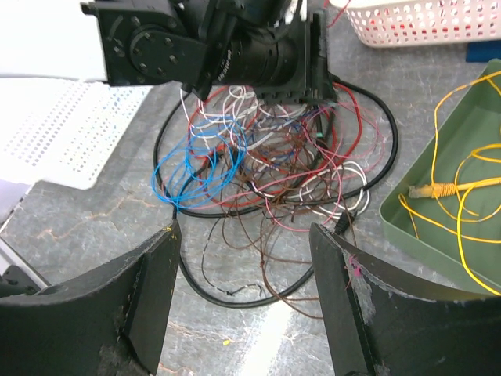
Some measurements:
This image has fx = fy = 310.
If an object sitting exactly at the photo's centre swapped places with the green tray at (470,128), which way would the green tray at (470,128) move, left or right?
=> Left.
Hooking the white basket at (383,23) and towing it rightward across the picture would take it which way, away from the centre or toward the centre?
=> Away from the centre.
